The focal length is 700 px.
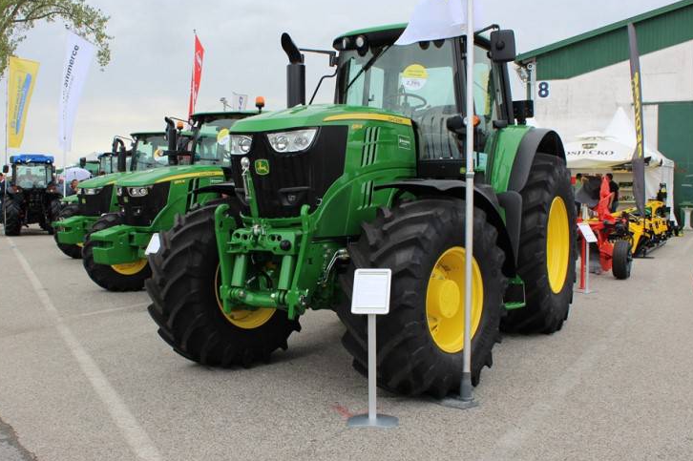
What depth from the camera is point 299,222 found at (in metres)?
4.84

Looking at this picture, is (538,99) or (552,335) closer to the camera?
(552,335)

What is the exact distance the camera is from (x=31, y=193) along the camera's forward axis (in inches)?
805

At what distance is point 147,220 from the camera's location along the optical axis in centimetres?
933

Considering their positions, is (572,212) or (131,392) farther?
(572,212)

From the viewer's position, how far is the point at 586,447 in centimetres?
397

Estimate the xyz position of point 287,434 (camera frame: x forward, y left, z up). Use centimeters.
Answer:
(417, 35, -121)

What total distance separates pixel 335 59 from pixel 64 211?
971 centimetres

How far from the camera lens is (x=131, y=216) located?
9.38m

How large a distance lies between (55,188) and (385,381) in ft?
59.4

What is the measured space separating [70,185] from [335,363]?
2292cm

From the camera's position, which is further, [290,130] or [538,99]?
[538,99]

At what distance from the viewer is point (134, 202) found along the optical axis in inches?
367

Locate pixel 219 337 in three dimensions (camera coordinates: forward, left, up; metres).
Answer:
(5.43, 0.99, -0.83)

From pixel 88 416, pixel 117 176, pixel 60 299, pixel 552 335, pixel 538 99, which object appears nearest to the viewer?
pixel 88 416

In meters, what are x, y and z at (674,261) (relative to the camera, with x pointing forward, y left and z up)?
(13.52, -6.18, -0.59)

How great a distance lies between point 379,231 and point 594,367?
2.36m

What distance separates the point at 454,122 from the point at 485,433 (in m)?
2.18

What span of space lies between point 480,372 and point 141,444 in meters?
2.41

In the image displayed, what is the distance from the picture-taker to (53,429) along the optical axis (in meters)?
4.29

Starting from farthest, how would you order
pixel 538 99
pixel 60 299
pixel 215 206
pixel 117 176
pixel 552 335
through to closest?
pixel 538 99 > pixel 117 176 > pixel 60 299 > pixel 552 335 > pixel 215 206

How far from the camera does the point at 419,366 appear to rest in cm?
447

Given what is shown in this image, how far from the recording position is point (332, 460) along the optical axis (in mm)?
3788
